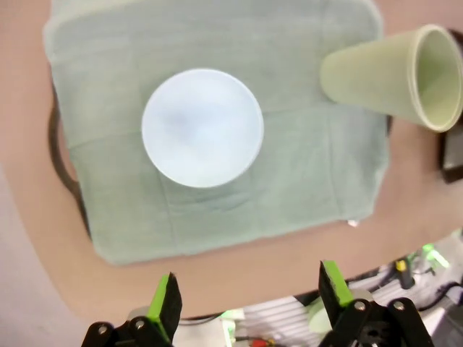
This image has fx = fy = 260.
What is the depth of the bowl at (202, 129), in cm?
26.9
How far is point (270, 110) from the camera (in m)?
0.296
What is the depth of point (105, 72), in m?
0.240
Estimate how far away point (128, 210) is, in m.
0.289
